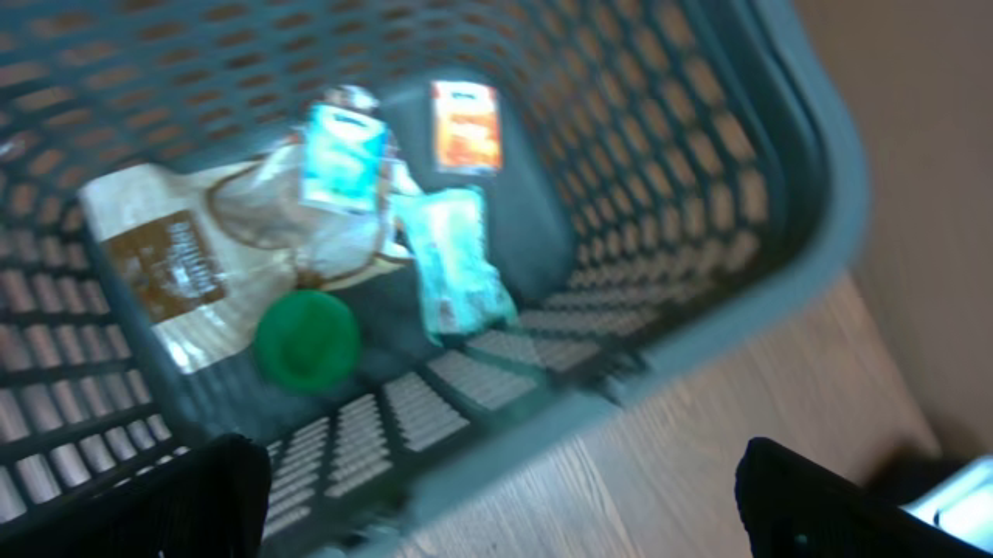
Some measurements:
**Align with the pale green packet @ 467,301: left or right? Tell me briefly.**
Looks like left.

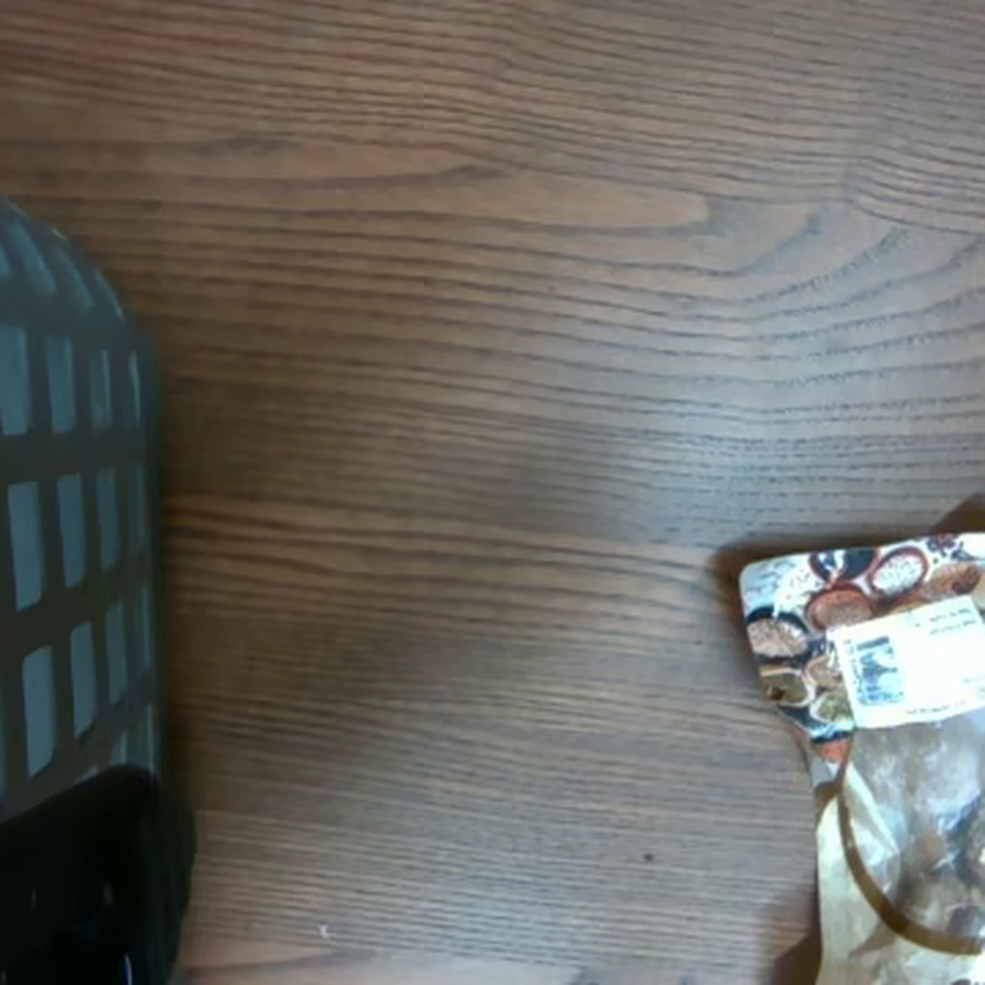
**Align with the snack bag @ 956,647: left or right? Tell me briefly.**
Looks like right.

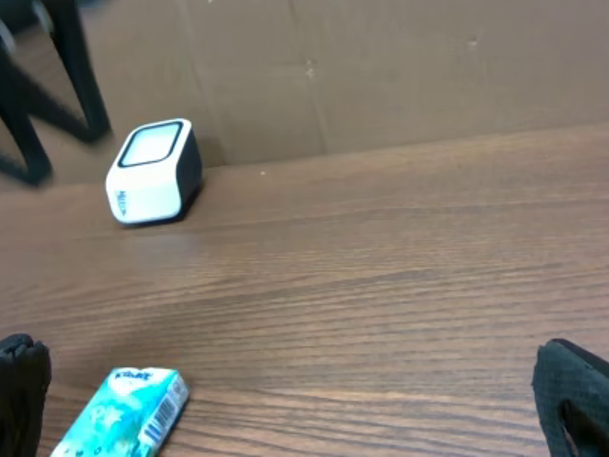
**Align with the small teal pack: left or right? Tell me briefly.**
Looks like left.

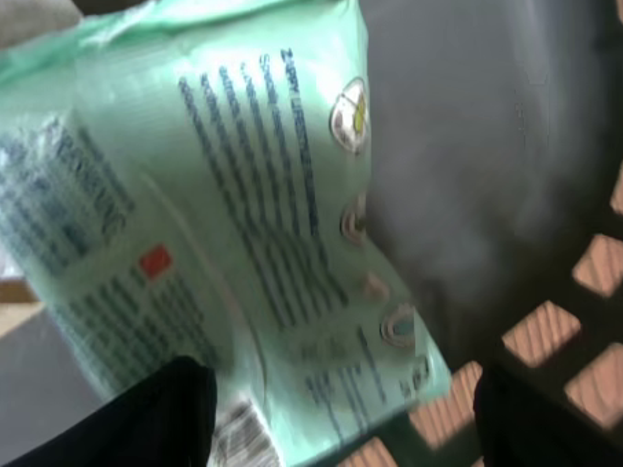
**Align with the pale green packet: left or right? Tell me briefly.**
Looks like left.

